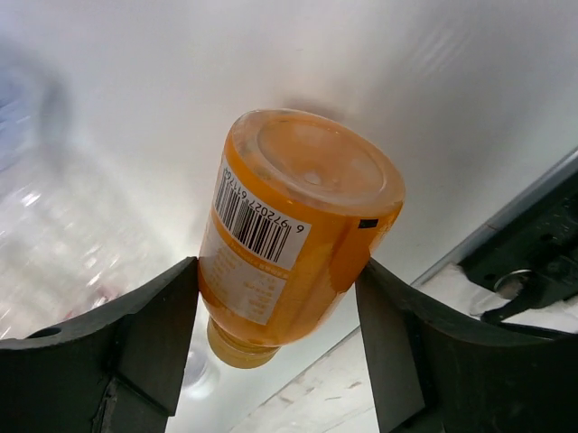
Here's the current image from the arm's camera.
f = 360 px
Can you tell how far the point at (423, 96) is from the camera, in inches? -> 6.3 in
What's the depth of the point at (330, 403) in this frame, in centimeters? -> 37.8 cm
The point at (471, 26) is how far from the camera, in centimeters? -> 14.2 cm
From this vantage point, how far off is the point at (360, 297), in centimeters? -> 14.0 cm
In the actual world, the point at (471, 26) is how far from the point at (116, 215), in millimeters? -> 209 mm
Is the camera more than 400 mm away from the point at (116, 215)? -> no
